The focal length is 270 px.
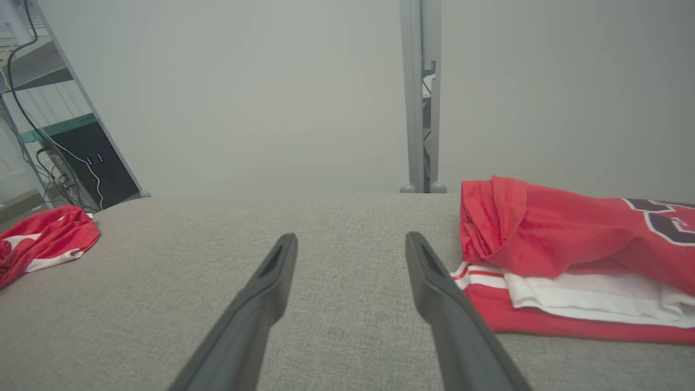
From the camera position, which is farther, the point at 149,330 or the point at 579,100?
the point at 579,100

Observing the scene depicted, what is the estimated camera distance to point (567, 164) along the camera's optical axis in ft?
1.807

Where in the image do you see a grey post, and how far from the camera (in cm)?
(414, 97), 58.1 cm

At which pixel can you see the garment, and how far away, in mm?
(46,239), 364 mm

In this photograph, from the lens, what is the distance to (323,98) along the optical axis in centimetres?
63.0

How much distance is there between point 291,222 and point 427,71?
42.8 centimetres

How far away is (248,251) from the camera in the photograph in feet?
0.961

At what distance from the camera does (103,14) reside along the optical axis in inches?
26.55

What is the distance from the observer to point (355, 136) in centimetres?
65.6

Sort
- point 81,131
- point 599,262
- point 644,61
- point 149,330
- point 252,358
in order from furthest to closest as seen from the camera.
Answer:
point 81,131, point 644,61, point 149,330, point 599,262, point 252,358

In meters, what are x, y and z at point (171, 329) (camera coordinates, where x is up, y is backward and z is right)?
(-0.109, -0.214, -0.142)

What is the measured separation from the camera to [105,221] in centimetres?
45.9

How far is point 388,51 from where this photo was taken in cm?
54.6

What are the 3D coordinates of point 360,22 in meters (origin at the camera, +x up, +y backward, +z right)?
(0.343, -0.533, 0.025)

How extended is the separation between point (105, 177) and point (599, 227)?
5.438ft

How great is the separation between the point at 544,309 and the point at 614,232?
2.77 inches

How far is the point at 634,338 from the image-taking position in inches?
5.93

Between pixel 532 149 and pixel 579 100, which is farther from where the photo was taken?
pixel 532 149

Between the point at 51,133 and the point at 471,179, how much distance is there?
1.568m
